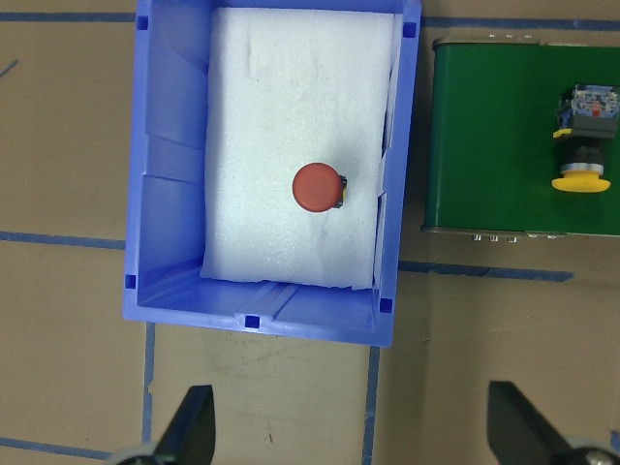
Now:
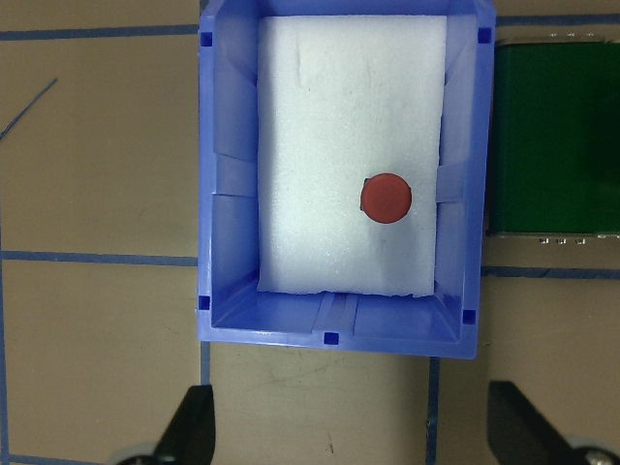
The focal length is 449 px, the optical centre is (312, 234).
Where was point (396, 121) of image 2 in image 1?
[341, 115]
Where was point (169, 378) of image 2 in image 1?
[114, 361]
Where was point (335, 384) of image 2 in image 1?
[276, 373]
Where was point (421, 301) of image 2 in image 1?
[359, 294]
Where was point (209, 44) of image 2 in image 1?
[145, 27]
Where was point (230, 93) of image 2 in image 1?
[170, 78]
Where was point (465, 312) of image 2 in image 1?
[382, 300]
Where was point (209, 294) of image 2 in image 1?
[136, 273]
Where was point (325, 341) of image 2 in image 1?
[247, 324]
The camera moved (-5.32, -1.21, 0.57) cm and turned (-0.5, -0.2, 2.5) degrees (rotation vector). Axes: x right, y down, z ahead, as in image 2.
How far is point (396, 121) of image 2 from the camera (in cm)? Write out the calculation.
In image 1: (341, 115)
Lens distortion: small
With the camera's turn undone = (341, 115) rotated by (0.5, 0.2, -2.5) degrees = (337, 110)
Parallax in x = 337 - 396 = -59 px
Pixels from centre = 337 - 312 = 25 px
Depth = (focal length * move right - pixels from centre * move ahead) / parallax = (449 * (-5.32) - 25 * 0.57) / (-59) = (-2388.68 - 14.25) / (-59) = -2402.93 / (-59) = 40.7 cm
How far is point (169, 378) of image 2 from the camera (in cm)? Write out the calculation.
In image 1: (114, 361)
Lens distortion: small
With the camera's turn undone = (114, 361) rotated by (0.5, 0.2, -2.5) degrees = (122, 365)
Parallax in x = 122 - 169 = -47 px
Pixels from centre = 122 - 312 = -190 px
Depth = (focal length * move right - pixels from centre * move ahead) / parallax = (449 * (-5.32) - (-190) * 0.57) / (-47) = (-2388.68 - (-108.3)) / (-47) = -2280.38 / (-47) = 48.5 cm
